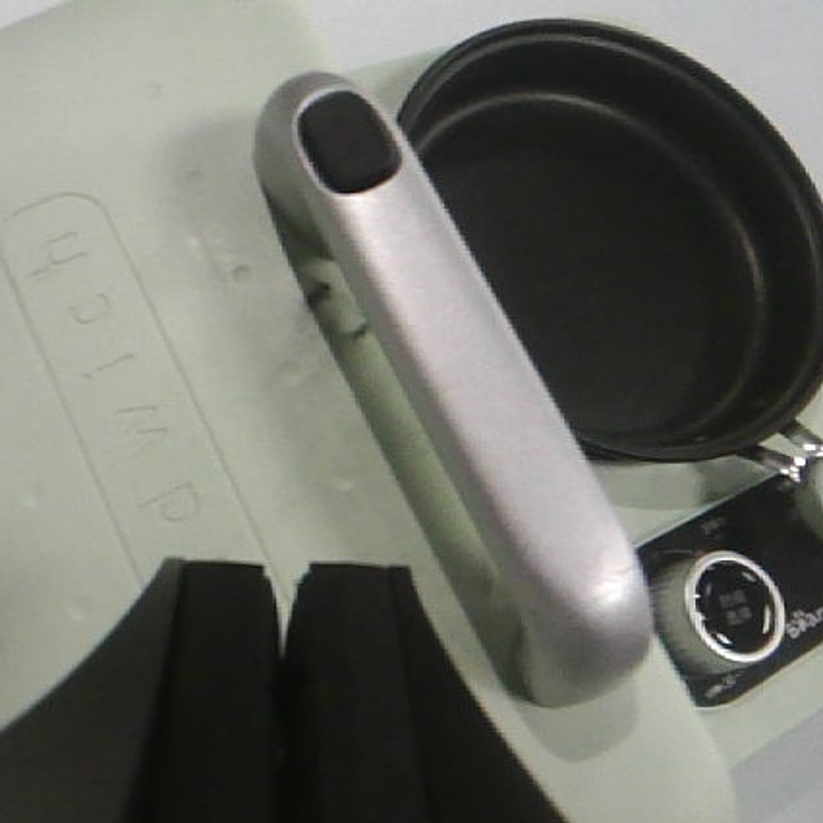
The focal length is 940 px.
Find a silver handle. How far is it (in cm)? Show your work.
Location: (555, 541)
Endpoints: (295, 78), (615, 685)
Apparent span = √((615 - 295)² + (685 - 78)²) = 686 px
Physical span ≈ 14.7 cm
Distance from the camera = focal length · physical span / apparent span = 940 · 14.7 / 686 = 20.1 cm
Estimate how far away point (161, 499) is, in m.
0.21
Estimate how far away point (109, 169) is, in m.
0.23
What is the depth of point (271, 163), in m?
0.22
